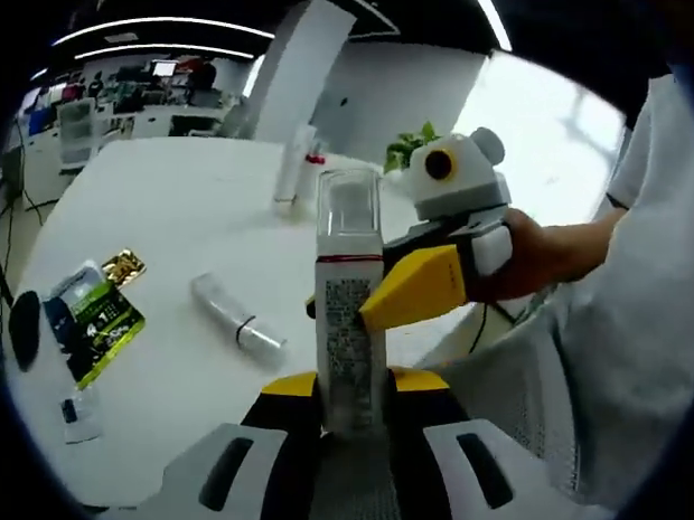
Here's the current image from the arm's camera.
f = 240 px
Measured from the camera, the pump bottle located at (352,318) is 3.5 in away.
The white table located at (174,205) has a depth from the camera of 13.9 in.
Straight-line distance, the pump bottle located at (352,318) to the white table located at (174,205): 17.3 in.
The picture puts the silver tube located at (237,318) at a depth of 7.9 in.
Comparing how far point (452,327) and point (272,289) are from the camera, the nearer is point (272,289).
